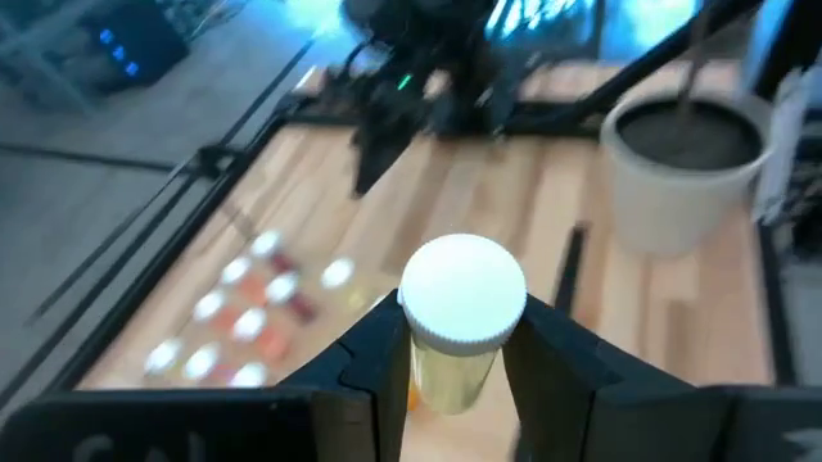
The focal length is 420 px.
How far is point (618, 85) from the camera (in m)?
0.519
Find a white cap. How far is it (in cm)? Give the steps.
Position in the image: (464, 277)
Opposite edges: (402, 295), (525, 295)
Span in the image = 525 - 402 = 123 px
Actual span ≈ 2.5 cm
Depth = focal length * actual span / span in the image = 420 * 2.5 / 123 = 8.5 cm
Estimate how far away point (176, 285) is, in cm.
57.4
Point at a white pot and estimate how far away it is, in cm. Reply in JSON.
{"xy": [672, 203], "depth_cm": 36.6}
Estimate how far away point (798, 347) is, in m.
0.367
